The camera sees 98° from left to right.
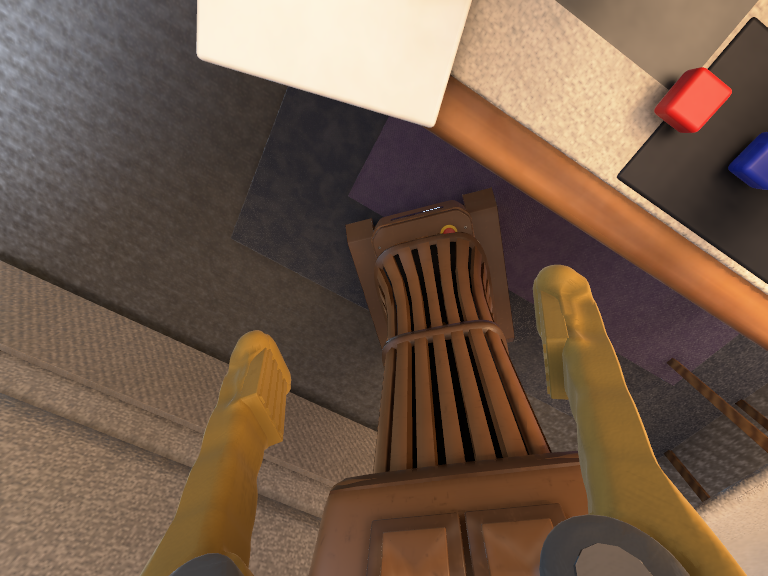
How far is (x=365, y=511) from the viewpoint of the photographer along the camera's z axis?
1.226ft

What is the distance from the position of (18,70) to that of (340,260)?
1.126 metres

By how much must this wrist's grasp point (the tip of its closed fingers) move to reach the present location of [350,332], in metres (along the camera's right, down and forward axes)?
(-0.143, 0.164, 1.226)

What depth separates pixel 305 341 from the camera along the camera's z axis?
1391mm

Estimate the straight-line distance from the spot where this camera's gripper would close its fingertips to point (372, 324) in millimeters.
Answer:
1212

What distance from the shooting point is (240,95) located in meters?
1.016

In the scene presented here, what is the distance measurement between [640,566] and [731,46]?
0.447 metres

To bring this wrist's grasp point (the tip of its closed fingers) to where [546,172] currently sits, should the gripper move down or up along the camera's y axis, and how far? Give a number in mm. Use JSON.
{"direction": "up", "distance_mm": 140}

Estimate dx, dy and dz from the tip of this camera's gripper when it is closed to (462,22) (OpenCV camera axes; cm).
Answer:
(6.0, -24.3, 15.0)

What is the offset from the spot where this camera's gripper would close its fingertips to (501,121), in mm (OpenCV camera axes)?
(112, -185, 203)

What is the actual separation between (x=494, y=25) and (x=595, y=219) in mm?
223

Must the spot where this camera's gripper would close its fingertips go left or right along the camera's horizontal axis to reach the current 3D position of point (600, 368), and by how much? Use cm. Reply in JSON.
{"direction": "right", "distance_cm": 4.3}

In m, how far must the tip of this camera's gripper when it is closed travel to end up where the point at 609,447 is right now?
0.082

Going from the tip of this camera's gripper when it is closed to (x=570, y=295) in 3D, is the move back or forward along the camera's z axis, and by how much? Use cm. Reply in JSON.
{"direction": "back", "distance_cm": 3.0}

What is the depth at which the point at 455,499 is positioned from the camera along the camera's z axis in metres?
0.359

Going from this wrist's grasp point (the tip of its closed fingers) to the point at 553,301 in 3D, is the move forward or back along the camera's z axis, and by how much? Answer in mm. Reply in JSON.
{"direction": "back", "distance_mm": 30}

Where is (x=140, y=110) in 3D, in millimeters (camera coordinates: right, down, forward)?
(-763, -557, 1049)

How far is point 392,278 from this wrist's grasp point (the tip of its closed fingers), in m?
0.791

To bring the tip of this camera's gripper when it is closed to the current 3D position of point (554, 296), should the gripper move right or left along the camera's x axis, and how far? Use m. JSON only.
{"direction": "right", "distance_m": 0.047}

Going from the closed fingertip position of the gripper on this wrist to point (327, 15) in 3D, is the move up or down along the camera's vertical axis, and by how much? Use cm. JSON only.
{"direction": "up", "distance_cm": 25.1}
